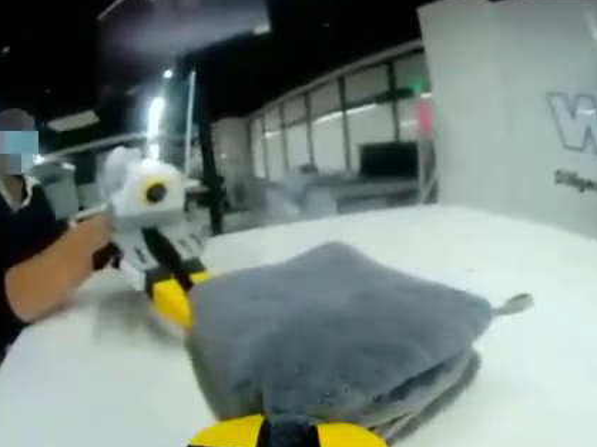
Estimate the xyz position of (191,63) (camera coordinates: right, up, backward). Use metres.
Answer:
(-0.229, 0.376, -0.588)

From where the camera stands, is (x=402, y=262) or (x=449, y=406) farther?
(x=402, y=262)

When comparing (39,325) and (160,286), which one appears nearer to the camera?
(160,286)

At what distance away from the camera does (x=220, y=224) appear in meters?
0.805

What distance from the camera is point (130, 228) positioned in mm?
276

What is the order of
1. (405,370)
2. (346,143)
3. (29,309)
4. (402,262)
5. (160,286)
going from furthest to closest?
(346,143), (402,262), (29,309), (160,286), (405,370)

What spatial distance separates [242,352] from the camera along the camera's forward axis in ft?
0.465

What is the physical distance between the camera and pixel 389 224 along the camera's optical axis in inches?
27.70

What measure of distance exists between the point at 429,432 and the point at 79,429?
0.745 ft

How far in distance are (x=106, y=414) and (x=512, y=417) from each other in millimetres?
272

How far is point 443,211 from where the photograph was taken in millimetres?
890

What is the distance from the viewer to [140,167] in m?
0.267

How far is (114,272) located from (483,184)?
265.6cm

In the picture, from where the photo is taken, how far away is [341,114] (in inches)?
172.23

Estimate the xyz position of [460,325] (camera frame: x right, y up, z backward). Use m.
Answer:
(0.090, -0.051, -0.142)

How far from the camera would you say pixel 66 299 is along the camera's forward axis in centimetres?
36.3

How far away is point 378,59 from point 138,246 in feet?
13.654

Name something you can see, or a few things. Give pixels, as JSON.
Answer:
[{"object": "round-edged table", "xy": [574, 439]}, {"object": "towel", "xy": [332, 325]}]
